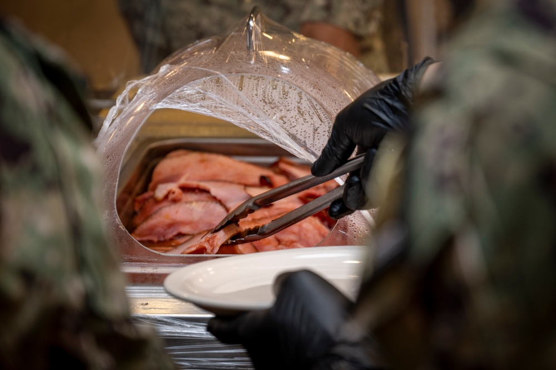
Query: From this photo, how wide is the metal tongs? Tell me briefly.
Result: Somewhere near 0.050 m.
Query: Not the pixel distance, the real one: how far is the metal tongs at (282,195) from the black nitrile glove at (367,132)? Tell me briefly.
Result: Estimated: 0.150 m.
